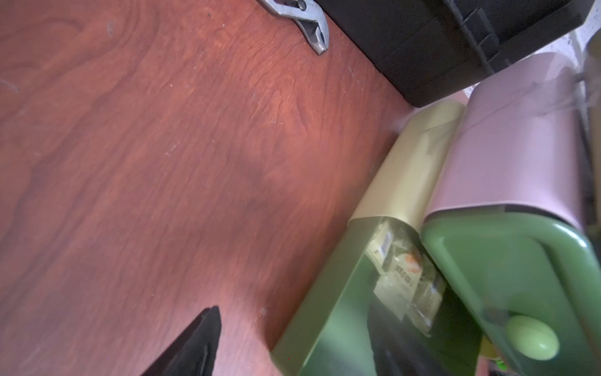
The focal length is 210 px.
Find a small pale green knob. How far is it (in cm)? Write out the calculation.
Location: (533, 337)
Edge pixels: (523, 354), (540, 321)
Size in pixels = sqrt((540 - 523)^2 + (354 - 321)^2) = 37 px
Actual size: about 2.4 cm
Distance from the camera = focal length * actual size / size in pixels = 210 * 2.4 / 37 = 13.6 cm
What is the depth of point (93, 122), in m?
0.13
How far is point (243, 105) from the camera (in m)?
0.18
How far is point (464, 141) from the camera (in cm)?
17.3
